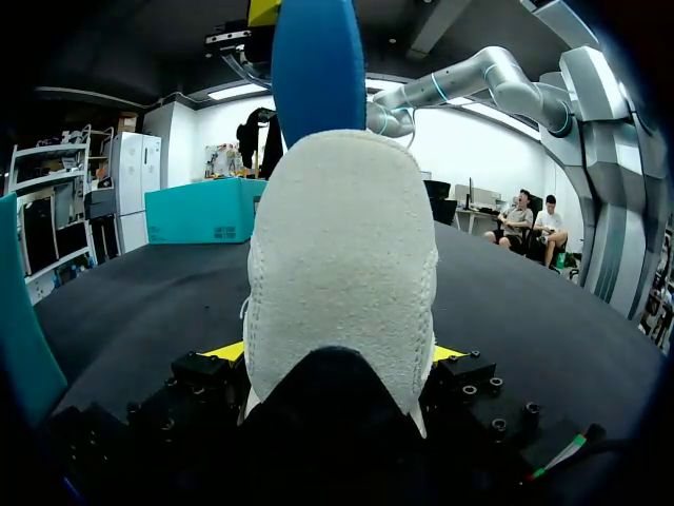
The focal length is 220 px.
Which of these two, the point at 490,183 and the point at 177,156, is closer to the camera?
the point at 177,156

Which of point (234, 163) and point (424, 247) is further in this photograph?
point (234, 163)

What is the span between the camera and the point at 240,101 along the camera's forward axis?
9.021 feet

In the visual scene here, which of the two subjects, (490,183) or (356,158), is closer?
(356,158)

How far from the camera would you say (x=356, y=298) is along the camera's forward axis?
0.059m

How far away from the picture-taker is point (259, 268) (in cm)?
6.3

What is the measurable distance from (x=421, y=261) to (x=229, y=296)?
0.704 feet

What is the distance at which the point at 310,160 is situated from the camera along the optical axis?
6.3 centimetres

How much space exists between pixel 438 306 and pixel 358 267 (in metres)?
0.184

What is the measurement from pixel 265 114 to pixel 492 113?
3462 millimetres

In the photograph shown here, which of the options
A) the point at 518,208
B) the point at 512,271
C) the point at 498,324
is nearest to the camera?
the point at 498,324

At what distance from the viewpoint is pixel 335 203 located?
0.061m

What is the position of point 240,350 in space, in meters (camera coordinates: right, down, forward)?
(-0.041, 0.040, 0.085)

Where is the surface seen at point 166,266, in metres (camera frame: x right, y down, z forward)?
(-0.284, 0.013, 0.298)

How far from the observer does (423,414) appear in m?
0.064

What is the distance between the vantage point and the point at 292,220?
62 millimetres

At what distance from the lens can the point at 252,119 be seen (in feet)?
6.473

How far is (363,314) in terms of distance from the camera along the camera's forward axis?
59 mm

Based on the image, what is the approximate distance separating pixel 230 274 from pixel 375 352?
27.0 cm

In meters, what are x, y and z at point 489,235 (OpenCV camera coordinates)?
(1.839, -0.270, 2.191)

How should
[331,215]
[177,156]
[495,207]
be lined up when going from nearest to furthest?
1. [331,215]
2. [177,156]
3. [495,207]

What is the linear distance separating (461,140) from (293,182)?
395.2 centimetres

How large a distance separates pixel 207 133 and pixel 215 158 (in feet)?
1.764
